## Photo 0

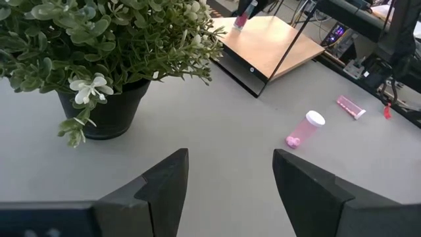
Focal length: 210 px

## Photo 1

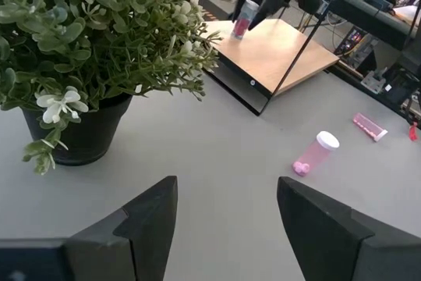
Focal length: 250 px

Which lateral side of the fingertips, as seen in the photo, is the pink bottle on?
Right
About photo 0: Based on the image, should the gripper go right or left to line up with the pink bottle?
Right
